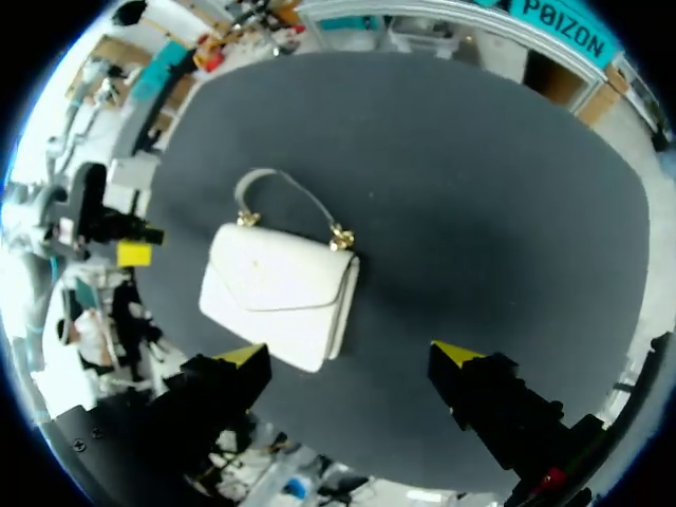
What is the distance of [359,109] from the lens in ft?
0.872

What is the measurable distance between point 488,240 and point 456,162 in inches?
3.97

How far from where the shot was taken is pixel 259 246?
0.792 feet

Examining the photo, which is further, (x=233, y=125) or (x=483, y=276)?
(x=233, y=125)

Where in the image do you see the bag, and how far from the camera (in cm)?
(280, 288), 22.9 cm

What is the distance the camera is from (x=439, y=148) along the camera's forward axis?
23.5 cm

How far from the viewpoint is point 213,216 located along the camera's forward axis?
342 millimetres

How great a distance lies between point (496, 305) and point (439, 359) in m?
0.178

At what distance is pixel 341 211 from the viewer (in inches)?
10.66

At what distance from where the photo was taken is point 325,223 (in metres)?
0.277

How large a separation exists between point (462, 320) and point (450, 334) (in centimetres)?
2.1

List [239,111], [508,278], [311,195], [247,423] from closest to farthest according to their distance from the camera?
1. [508,278]
2. [311,195]
3. [239,111]
4. [247,423]

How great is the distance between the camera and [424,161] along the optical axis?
24.1cm

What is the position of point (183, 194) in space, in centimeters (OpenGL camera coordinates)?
(-36.5, 15.0, -38.2)

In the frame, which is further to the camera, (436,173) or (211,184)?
(211,184)

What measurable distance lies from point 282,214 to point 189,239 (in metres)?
0.238

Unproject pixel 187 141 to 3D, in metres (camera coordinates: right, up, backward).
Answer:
(-0.406, 0.307, -0.396)

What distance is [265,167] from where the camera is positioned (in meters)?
0.309
